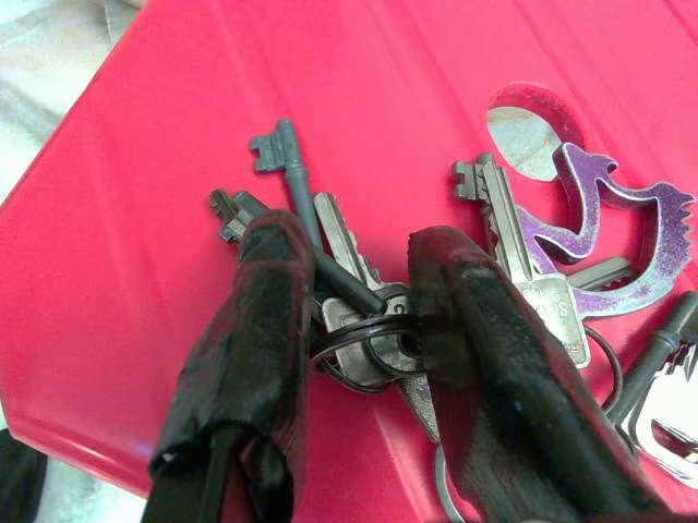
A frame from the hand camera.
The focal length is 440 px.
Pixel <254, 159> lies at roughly 0.13 meters from the camera.
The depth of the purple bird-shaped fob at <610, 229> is 0.13 meters.
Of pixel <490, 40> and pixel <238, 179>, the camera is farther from pixel <490, 40>.
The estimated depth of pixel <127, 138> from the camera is 0.12 meters.
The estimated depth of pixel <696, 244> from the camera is 0.13 meters.
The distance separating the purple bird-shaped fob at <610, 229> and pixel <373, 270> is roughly 0.07 meters.
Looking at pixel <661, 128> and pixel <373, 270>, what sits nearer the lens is pixel <373, 270>.
